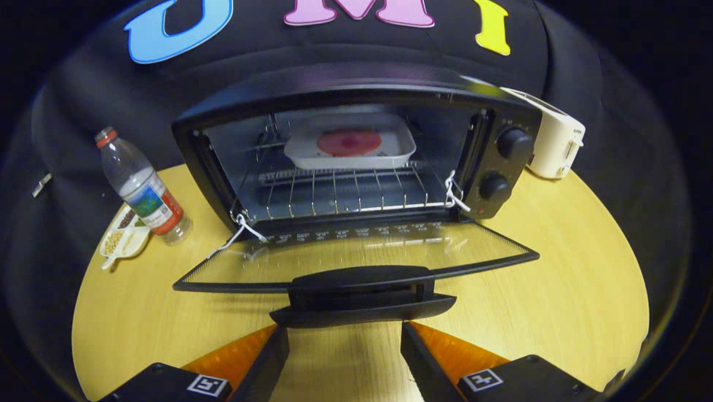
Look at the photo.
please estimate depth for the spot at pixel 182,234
Its depth is about 28.7 cm.

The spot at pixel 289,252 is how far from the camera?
Close to 26.7 cm.

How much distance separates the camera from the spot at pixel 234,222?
Looks like 23.6 cm.

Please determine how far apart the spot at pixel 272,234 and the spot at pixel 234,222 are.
Roughly 5.3 cm.

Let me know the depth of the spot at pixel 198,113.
14.1 cm.

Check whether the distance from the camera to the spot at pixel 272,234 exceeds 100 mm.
Yes.

